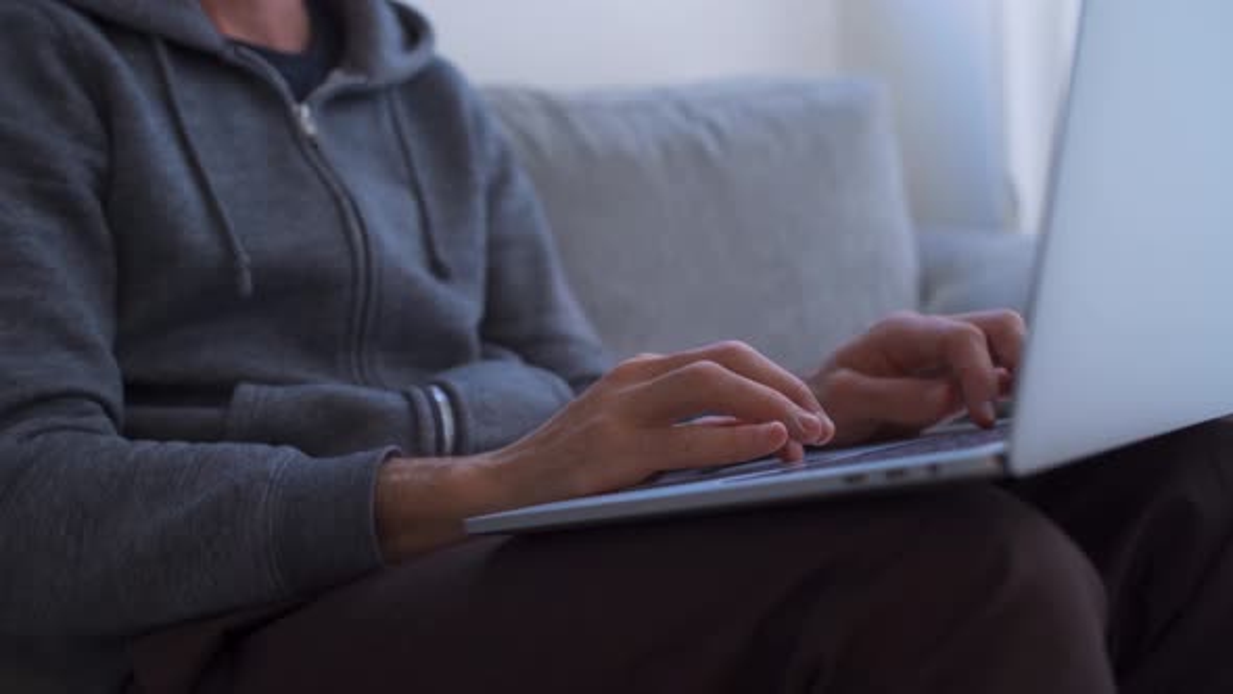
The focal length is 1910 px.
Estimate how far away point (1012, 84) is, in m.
2.507
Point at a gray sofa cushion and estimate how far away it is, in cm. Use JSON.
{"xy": [722, 212], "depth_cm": 209.3}
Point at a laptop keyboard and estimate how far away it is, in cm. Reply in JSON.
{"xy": [843, 454], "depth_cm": 130.1}
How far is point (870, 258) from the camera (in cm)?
216.5
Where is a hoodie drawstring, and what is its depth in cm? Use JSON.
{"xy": [203, 176], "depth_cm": 153.2}
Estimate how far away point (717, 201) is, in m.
2.094
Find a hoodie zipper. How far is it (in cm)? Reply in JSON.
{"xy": [345, 207], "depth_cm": 160.7}
